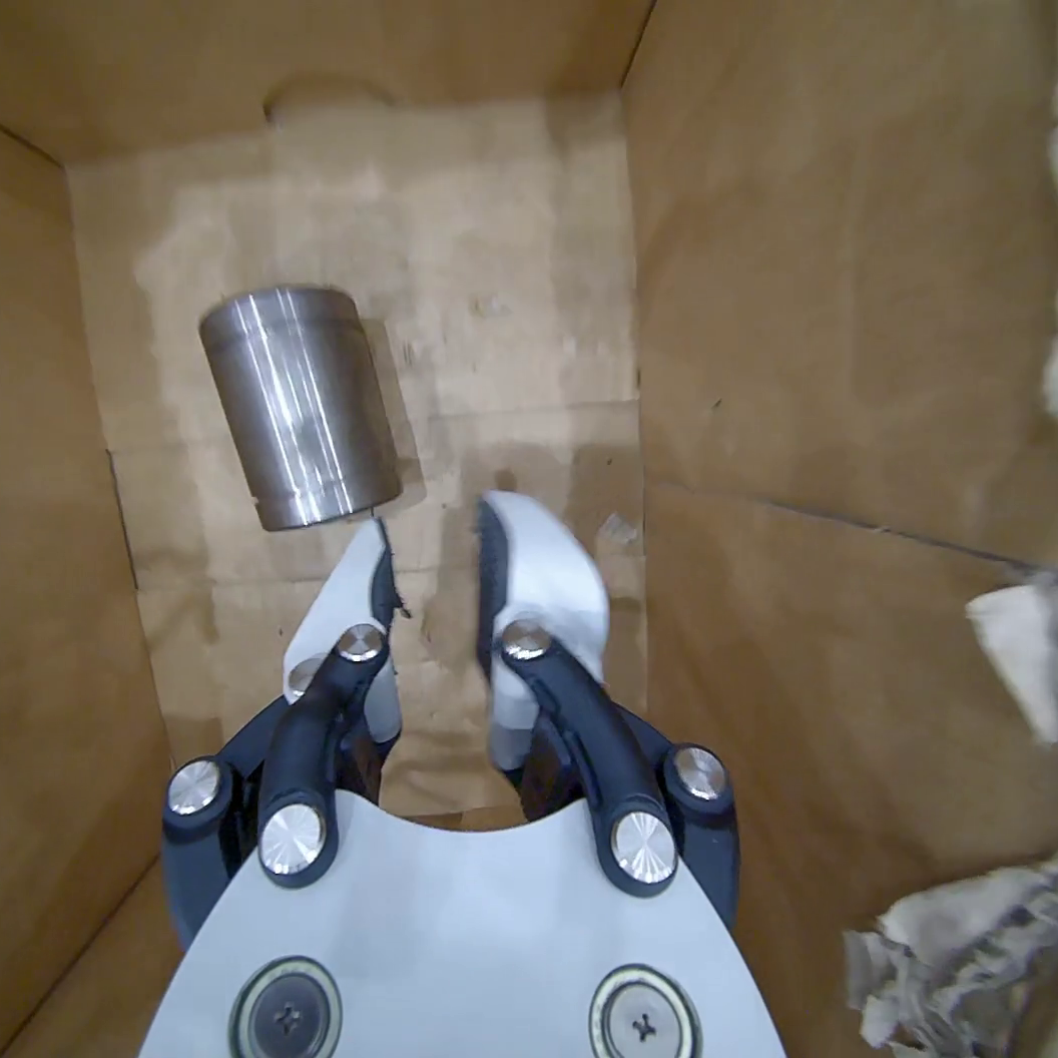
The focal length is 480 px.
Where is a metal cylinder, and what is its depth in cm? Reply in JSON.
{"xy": [289, 354], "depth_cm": 14.6}
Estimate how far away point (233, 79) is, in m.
0.149
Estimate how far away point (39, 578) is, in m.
0.163
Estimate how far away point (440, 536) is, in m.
0.203
